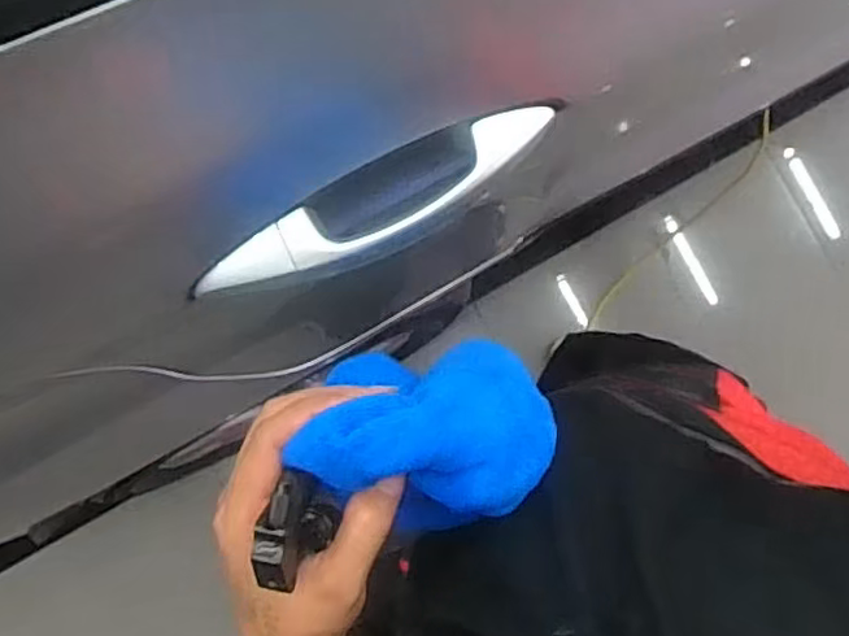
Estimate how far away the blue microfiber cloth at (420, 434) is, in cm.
40.7
